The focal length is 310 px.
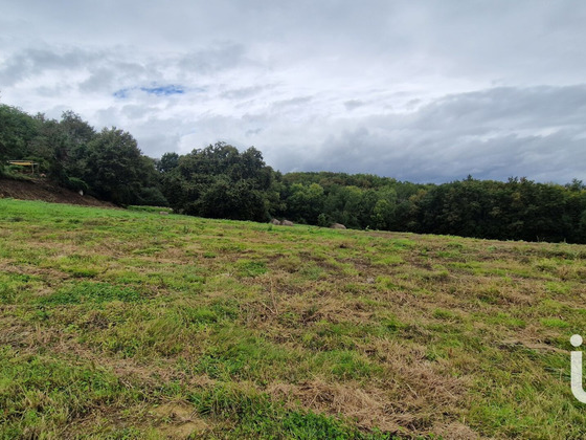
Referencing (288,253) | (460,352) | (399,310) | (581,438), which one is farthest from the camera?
(288,253)

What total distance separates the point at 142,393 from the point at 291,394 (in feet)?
4.98

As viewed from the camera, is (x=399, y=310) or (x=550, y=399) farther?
(x=399, y=310)

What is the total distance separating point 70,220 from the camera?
14191 mm

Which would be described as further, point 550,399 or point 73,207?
point 73,207

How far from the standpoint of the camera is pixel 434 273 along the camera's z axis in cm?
857

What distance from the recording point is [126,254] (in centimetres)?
895

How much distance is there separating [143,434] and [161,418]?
22 cm

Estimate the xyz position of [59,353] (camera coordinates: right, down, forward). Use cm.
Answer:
(-280, 160, 356)

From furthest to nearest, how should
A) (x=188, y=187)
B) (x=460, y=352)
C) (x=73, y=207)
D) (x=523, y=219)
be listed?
1. (x=523, y=219)
2. (x=188, y=187)
3. (x=73, y=207)
4. (x=460, y=352)

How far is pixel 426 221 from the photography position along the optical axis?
192 feet

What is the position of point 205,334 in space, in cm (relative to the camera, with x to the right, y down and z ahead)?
(-126, 164, 433)

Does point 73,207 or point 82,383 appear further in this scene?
point 73,207

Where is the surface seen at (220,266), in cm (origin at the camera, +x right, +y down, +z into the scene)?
(-203, 129, 841)

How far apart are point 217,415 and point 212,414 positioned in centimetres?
4

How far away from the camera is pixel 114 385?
3125 mm

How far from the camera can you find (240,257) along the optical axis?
389 inches

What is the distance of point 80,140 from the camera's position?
44281mm

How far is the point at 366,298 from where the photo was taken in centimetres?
641

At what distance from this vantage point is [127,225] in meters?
14.6

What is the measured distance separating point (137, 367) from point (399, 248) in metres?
11.7

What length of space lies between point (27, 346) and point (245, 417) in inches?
116

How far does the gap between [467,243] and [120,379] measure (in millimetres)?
16814
